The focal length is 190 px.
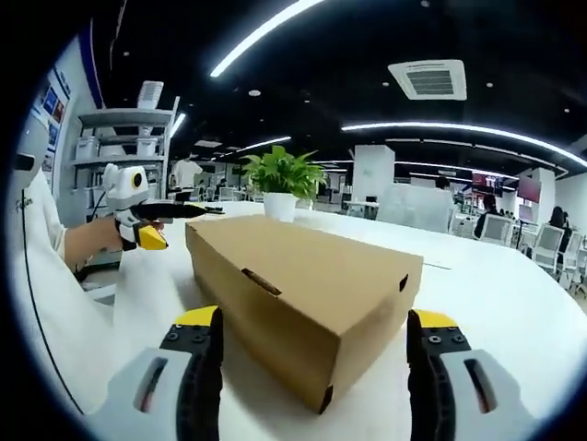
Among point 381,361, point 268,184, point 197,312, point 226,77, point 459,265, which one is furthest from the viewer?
point 226,77

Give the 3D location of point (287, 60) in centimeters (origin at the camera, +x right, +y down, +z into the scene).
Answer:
(-13.1, -212.3, 192.2)

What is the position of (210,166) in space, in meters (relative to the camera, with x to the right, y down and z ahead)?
(-2.359, -1.521, 4.987)

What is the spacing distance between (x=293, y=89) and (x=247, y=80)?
29.89 inches

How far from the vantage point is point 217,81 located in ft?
7.491

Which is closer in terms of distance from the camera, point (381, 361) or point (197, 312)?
point (197, 312)

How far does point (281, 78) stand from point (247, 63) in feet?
1.985

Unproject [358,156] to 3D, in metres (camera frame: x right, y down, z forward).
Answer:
(1.636, -1.657, 4.595)

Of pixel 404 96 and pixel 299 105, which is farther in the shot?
pixel 299 105

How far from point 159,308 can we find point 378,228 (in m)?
0.785

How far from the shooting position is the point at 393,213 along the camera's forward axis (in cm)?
103.8

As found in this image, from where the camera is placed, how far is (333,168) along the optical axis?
16.382 ft

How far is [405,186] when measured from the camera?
101.9cm

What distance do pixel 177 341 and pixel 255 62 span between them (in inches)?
115.32

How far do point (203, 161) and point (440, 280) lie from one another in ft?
19.011

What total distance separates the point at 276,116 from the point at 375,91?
201.0 cm

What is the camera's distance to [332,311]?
0.084 meters

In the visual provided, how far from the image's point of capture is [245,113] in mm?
3413

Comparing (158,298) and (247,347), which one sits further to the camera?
(158,298)

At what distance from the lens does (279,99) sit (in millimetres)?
2927

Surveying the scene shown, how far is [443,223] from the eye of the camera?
807 mm

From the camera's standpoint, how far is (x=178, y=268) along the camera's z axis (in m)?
0.315

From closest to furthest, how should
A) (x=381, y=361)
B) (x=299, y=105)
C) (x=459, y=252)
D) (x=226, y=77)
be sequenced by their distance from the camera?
(x=381, y=361) → (x=459, y=252) → (x=226, y=77) → (x=299, y=105)
